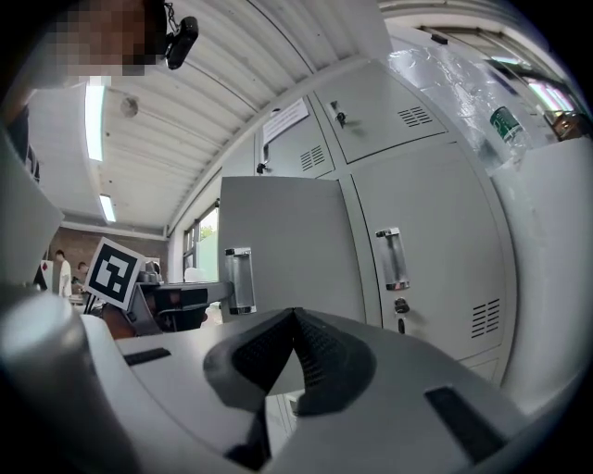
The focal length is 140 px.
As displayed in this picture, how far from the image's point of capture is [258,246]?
0.213 metres

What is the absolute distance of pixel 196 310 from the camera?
16.6 cm

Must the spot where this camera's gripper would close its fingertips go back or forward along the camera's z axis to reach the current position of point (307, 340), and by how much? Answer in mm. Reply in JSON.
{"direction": "back", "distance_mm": 21}

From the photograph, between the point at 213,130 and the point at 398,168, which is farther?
the point at 213,130

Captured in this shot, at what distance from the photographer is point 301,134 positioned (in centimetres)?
39.3

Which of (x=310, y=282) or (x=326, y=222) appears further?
(x=326, y=222)

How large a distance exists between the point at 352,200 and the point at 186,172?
103.35 inches

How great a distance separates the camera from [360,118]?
285 millimetres

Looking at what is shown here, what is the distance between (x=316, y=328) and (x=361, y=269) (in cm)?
20.8

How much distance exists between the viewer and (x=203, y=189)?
6.535 feet

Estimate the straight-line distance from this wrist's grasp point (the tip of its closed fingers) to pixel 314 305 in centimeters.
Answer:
11.3

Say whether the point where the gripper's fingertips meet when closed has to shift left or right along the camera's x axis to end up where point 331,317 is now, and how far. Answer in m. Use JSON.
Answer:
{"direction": "right", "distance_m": 0.033}

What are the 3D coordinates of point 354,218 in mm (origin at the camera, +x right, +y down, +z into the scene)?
(120, -40, 274)

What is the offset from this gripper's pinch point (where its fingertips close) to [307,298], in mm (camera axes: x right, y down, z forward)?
(23, 39, 94)

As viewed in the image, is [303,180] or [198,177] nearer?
[303,180]

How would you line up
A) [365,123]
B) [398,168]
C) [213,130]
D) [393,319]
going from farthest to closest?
[213,130]
[365,123]
[398,168]
[393,319]

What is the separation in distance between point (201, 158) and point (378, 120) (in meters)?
2.280

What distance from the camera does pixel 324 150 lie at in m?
0.337

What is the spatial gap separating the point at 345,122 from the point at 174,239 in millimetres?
4167

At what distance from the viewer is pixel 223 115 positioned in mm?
1161

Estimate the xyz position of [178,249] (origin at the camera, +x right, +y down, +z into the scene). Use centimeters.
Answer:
(-298.7, 30.3, 293.5)

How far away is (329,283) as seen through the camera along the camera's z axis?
22.2 centimetres

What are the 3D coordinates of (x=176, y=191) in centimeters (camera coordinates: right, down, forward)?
(-229.0, -89.0, 212.9)

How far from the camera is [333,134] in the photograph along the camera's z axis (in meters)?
0.328

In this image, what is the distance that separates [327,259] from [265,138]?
1.808 feet

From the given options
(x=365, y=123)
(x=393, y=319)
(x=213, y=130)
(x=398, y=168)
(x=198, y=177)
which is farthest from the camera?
(x=198, y=177)

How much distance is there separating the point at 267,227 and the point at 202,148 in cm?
212.9
